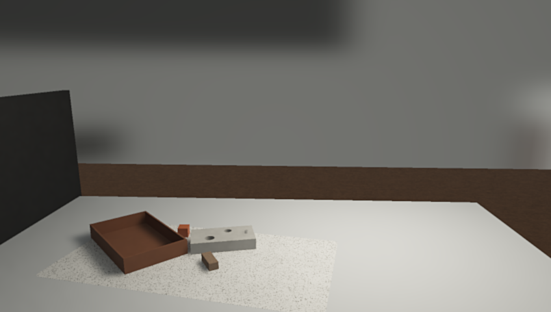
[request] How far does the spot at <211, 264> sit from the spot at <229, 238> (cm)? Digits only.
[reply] 12.0
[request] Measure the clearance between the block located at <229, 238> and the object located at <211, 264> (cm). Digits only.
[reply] 3.0
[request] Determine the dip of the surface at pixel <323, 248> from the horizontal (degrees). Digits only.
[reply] 0
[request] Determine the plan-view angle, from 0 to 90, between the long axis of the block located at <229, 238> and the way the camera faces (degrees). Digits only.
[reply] 79
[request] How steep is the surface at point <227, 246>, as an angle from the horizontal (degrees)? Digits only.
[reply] 90
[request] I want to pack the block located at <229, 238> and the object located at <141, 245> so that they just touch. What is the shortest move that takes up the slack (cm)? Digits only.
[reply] 0.8
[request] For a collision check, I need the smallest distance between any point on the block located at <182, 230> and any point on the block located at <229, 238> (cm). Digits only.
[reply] 1.9
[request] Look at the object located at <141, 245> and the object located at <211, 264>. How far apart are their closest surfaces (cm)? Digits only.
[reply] 5.6
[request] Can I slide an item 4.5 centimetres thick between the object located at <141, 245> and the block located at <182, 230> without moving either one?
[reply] No
